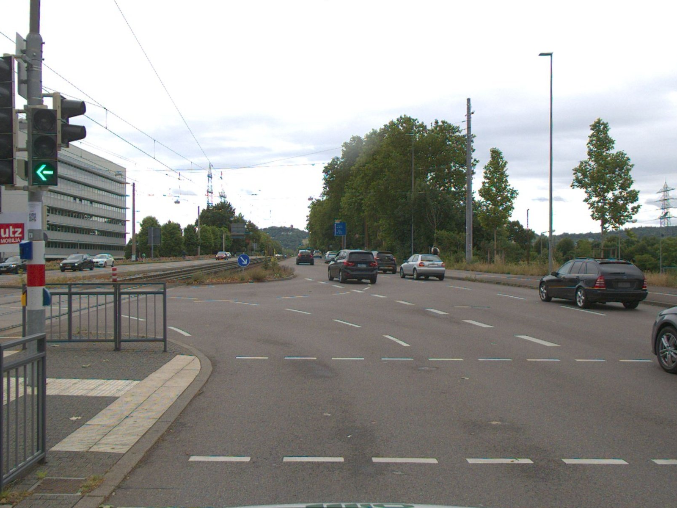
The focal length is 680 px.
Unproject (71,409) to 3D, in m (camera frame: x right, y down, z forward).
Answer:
(-2.62, 1.45, 6.67)

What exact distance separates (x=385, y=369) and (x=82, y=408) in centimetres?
420

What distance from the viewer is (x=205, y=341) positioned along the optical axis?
11.9m

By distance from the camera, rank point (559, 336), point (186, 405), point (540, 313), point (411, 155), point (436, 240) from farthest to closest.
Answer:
1. point (411, 155)
2. point (436, 240)
3. point (540, 313)
4. point (559, 336)
5. point (186, 405)

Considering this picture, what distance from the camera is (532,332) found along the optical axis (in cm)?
1410

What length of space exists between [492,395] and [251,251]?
26.0 metres

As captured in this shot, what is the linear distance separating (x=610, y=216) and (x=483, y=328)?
23897 millimetres

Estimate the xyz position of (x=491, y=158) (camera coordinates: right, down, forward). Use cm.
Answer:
(1077, -635, 4819)

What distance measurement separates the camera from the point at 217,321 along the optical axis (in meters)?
15.4

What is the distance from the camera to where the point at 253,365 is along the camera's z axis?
964 cm

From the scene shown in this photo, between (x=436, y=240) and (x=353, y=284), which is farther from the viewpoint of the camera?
(x=436, y=240)

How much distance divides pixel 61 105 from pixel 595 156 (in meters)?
32.9

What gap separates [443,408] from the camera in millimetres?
7180

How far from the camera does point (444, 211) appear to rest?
62537 millimetres

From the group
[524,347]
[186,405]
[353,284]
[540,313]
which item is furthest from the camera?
[353,284]

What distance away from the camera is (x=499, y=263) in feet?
155

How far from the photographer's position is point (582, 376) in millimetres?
8948

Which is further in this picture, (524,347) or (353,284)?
(353,284)

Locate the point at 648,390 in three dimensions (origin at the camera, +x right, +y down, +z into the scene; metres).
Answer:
(3.62, 1.52, 8.08)

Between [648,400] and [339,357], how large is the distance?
173 inches

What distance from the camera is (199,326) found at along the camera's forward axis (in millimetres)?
14412

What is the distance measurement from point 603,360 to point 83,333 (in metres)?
8.51

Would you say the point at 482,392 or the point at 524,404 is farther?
the point at 482,392
